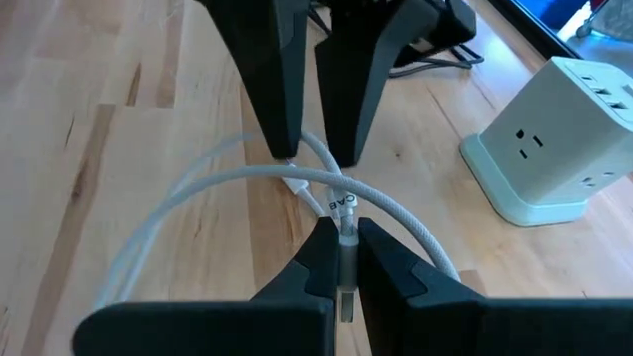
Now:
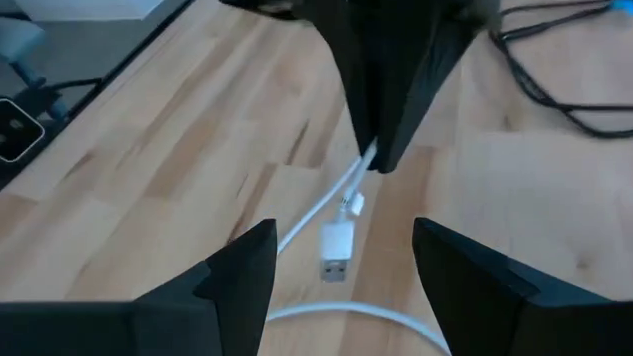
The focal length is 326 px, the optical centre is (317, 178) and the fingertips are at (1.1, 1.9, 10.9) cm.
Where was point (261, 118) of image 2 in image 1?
[68, 56]
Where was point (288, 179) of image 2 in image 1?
[135, 120]
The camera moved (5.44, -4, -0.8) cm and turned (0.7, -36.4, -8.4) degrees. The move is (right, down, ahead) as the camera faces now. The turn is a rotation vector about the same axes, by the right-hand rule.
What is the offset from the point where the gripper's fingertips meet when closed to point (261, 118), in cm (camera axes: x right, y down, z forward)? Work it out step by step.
Match in image 1: (68, 56)
Lens distortion: small
Corrected for the turn = (68, 56) rotated by (-0.7, 36.4, 8.4) degrees = (326, 69)
Disparity in x = 326 - 261 = 65 px
Pixels from centre = 326 - 317 = 9 px
Depth = (focal length × move right - pixels from centre × move ahead) / disparity = (326 × 5.44 - 9 × (-0.8)) / 65 = (1773.44 - (-7.2)) / 65 = 1780.64 / 65 = 27.4 cm
Right of the camera = (x - centre x) × depth / focal length = (261 - 317) × 27.4 / 326 = -4.7 cm
Down from the camera = (y - centre y) × depth / focal length = (118 - 178) × 27.4 / 326 = -5.0 cm
From the fingertips = (right, down, depth) - fingertips = (-4.7, -5.0, 27.4) - (1.1, 1.9, 10.9) = (-5.8, -6.9, 16.5) cm
Between the fingers? no
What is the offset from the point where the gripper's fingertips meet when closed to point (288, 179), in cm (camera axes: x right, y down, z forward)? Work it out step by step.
Match in image 1: (135, 120)
Lens distortion: small
Corrected for the turn = (135, 120) rotated by (-0.7, 36.4, 8.4) degrees = (366, 122)
Disparity in x = 366 - 288 = 78 px
Pixels from centre = 366 - 317 = 49 px
Depth = (focal length × move right - pixels from centre × move ahead) / disparity = (326 × 5.44 - 49 × (-0.8)) / 78 = (1773.44 - (-39.2)) / 78 = 1812.64 / 78 = 23.2 cm
Right of the camera = (x - centre x) × depth / focal length = (288 - 317) × 23.2 / 326 = -2.1 cm
Down from the camera = (y - centre y) × depth / focal length = (179 - 178) × 23.2 / 326 = 0.1 cm
From the fingertips = (right, down, depth) - fingertips = (-2.1, 0.1, 23.2) - (1.1, 1.9, 10.9) = (-3.2, -1.8, 12.3) cm
Between the fingers? no
